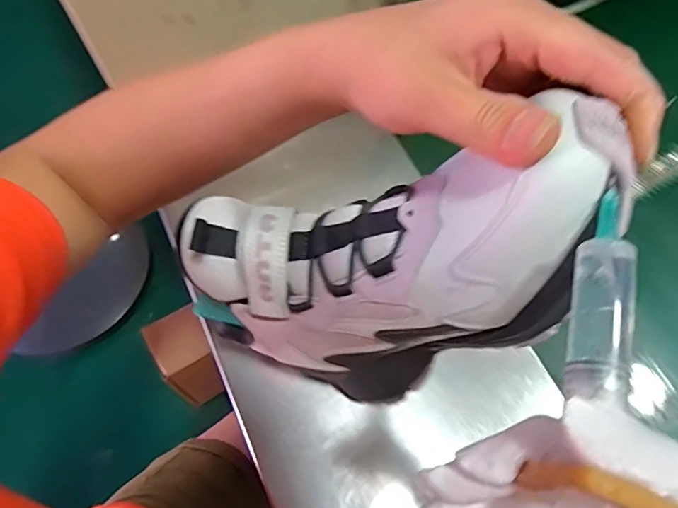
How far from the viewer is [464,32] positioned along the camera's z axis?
0.188 m

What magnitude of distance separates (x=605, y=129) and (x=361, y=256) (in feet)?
0.365

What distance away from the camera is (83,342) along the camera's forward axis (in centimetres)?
116.1

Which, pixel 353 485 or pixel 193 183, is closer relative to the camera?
pixel 193 183

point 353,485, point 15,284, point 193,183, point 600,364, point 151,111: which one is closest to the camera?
point 600,364

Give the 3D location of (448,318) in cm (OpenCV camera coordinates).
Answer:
(4.8, 2.8, 22.0)

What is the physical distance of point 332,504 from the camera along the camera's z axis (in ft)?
1.216

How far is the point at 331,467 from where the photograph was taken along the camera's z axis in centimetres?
38.0

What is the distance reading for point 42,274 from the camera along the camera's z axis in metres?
0.248

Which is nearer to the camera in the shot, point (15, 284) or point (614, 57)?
point (614, 57)

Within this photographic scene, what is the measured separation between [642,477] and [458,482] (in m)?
0.062

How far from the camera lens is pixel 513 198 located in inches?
7.15

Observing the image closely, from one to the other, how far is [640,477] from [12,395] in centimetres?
128.6

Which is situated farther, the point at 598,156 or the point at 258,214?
the point at 258,214

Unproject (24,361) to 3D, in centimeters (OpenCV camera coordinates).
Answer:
(-69.6, 23.7, 111.4)

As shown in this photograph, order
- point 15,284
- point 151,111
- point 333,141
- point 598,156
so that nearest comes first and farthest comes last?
point 598,156 → point 15,284 → point 151,111 → point 333,141

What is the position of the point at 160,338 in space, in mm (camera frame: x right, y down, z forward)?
(-312, 147, 878)

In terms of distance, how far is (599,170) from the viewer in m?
0.170

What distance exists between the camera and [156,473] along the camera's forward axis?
0.558 meters

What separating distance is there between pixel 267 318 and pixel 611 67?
0.645 feet

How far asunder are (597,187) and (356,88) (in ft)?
0.341

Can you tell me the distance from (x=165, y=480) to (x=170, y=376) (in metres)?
0.368

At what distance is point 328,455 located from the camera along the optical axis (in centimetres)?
38.3
